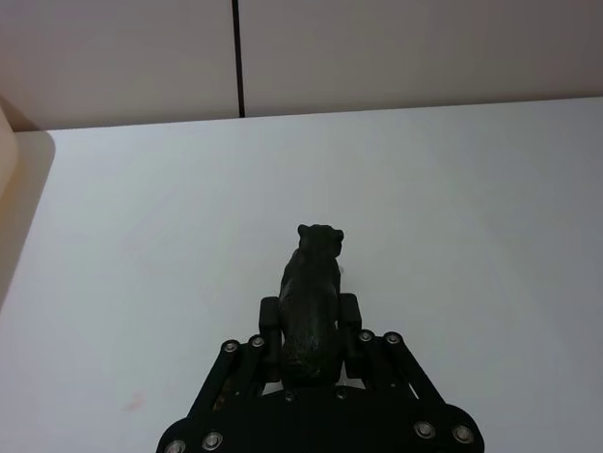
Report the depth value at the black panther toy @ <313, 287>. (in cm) about 15.6 cm
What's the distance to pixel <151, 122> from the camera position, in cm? about 31.0 cm
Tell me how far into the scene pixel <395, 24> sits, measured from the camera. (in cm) about 28.1 cm
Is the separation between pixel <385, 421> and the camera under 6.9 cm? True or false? false
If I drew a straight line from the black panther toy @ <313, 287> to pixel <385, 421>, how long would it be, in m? about 0.062 m
